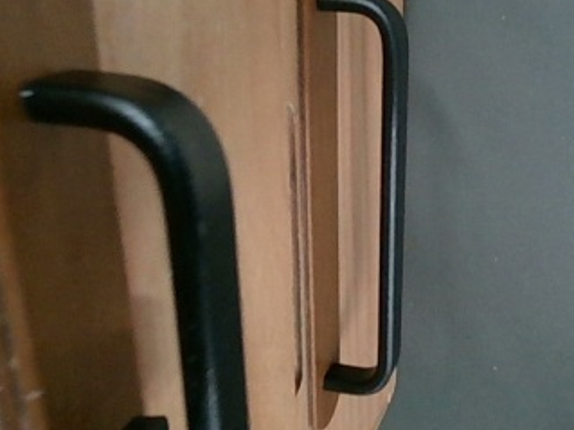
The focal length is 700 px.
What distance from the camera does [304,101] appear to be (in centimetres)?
24.5

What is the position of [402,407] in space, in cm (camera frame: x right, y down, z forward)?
(7.7, 12.9, 46.1)

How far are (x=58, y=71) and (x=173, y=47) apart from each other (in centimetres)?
4.1

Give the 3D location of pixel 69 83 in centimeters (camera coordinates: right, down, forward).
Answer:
(-3.6, -2.2, 12.5)

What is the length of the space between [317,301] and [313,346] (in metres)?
0.018

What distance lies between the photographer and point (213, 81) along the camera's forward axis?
189mm

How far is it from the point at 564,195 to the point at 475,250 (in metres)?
0.063

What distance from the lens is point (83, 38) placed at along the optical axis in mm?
141

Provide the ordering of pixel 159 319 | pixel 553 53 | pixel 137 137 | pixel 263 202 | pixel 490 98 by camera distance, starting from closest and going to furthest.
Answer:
pixel 137 137
pixel 159 319
pixel 263 202
pixel 553 53
pixel 490 98

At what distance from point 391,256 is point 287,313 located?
52 mm

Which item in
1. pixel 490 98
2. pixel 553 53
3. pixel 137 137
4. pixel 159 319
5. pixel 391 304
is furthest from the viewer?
pixel 490 98

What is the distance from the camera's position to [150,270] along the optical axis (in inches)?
6.64

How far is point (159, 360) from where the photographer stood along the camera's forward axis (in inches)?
6.89

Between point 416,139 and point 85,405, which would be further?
point 416,139

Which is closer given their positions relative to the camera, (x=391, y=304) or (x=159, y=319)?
(x=159, y=319)

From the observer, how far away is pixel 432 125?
382mm

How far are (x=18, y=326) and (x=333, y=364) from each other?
18.7cm

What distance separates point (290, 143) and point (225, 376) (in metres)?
0.119

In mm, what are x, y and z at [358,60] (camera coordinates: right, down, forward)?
(31, -66, 291)

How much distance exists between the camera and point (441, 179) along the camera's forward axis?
15.41 inches

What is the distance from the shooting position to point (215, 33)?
0.188 meters

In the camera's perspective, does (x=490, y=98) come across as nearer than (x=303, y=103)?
No

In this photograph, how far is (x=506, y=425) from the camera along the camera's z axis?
1.419ft
